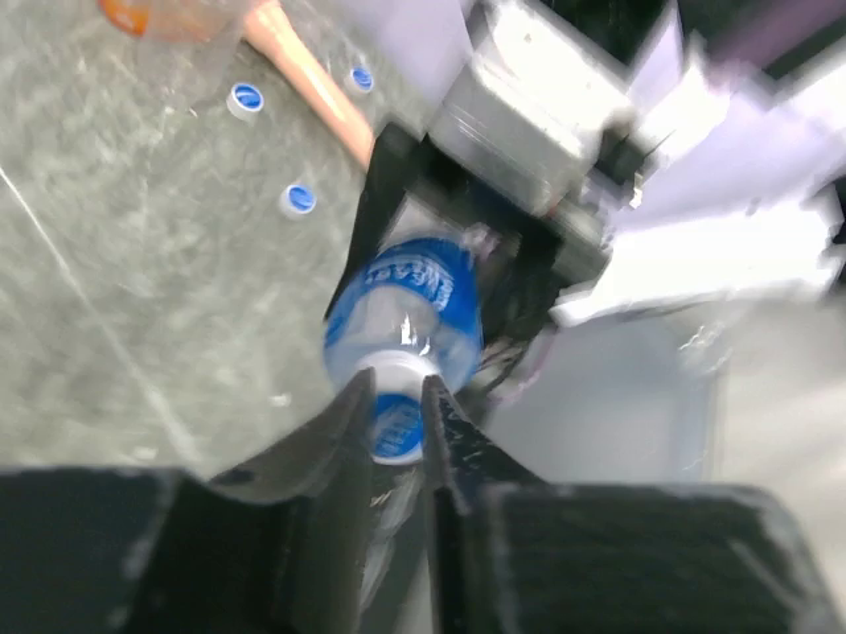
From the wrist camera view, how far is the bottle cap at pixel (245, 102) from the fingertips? 42.0 cm
